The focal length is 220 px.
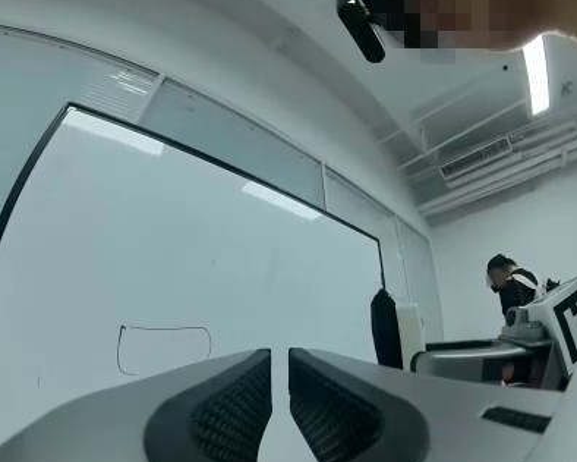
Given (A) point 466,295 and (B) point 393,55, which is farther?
(A) point 466,295

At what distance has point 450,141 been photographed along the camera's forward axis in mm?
2381

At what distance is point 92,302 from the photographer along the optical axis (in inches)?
10.97

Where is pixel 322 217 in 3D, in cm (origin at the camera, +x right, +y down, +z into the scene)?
(12.0, -4.7, 77.0)

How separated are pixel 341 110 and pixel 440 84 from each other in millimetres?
1105

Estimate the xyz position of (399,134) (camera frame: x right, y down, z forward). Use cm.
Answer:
(136.3, -120.8, 249.3)

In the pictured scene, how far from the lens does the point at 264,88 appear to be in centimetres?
138.1

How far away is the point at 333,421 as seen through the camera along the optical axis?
69mm

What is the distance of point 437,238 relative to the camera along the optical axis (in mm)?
2865

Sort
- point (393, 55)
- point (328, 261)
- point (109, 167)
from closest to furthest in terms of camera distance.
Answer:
point (109, 167)
point (328, 261)
point (393, 55)

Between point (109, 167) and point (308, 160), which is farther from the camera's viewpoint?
point (308, 160)

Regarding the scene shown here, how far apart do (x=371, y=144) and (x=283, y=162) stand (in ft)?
5.10

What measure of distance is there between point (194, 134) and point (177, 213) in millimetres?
680

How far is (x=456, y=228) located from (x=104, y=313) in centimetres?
361.0

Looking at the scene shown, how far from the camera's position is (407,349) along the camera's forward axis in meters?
0.17

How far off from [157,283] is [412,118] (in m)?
2.93

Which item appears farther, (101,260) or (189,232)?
(189,232)

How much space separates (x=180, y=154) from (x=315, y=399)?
548 mm

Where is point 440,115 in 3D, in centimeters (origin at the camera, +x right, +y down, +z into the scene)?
(177.4, -138.0, 218.3)

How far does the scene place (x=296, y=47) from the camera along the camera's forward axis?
5.540 feet

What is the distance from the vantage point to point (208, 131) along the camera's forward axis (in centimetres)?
99.8

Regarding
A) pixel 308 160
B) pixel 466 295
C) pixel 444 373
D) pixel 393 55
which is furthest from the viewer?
pixel 466 295

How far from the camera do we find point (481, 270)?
7.625 ft
